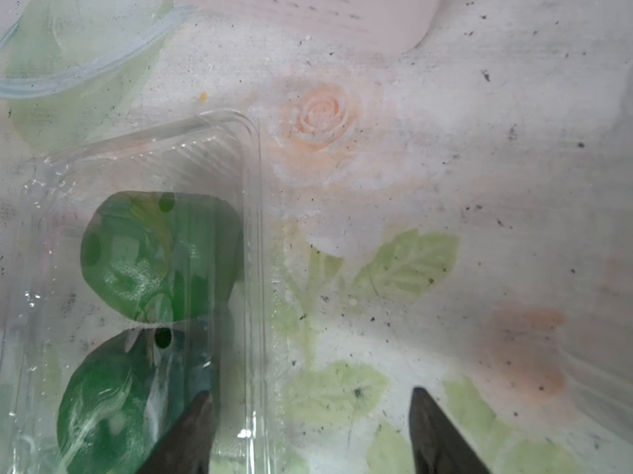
**Compute the left/right, up/down and forward/back components of the move to the container at (198, 155), in the hand frame. [inches]**
Left: 2.9 inches / up: 0.8 inches / forward: 5.9 inches

**Along the line the hand is pointing, how far ahead of the fingertips does the green fruit at (161, 251) lie? [inches]**
3.1 inches

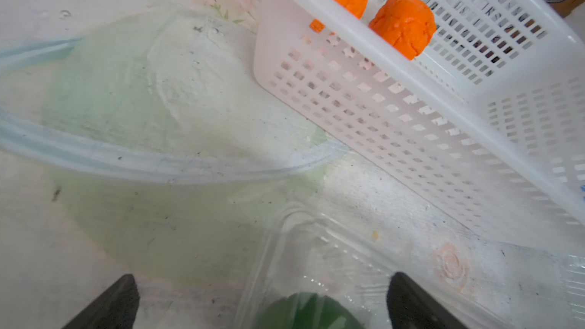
**Compute the left/right, up/down and forward/back components of the move to the white perforated basket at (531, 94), in the hand frame. [inches]**
Right: 11.6 inches / up: 0.3 inches / forward: 8.4 inches

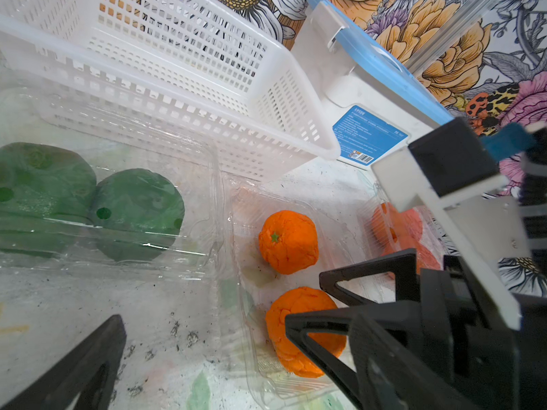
**Compute the left/right, up/down and forward/back components of the move to the container at (41, 115), in the hand frame. [inches]**
Left: 7.4 inches / up: 2.2 inches / forward: 6.4 inches

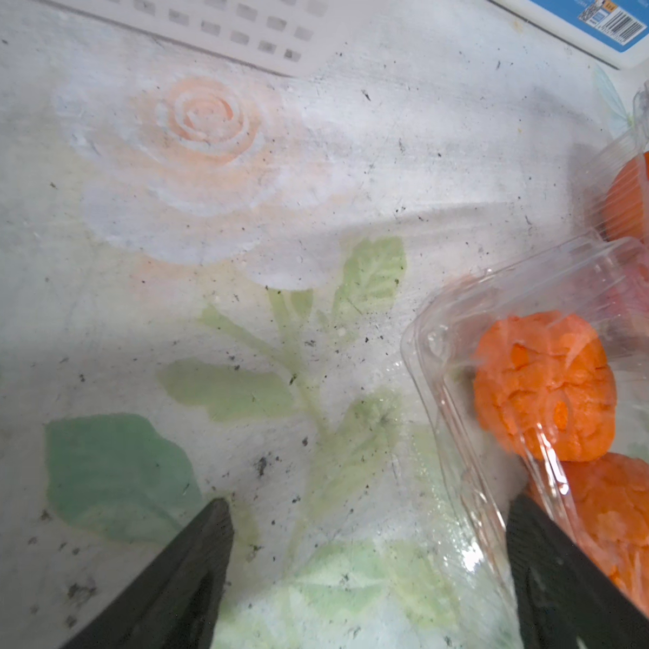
**Compute the left/right, up/down and forward/back components of the move to the white perforated basket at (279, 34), in the hand frame. [inches]**
Left: 1.4 inches / up: 4.5 inches / forward: 4.1 inches

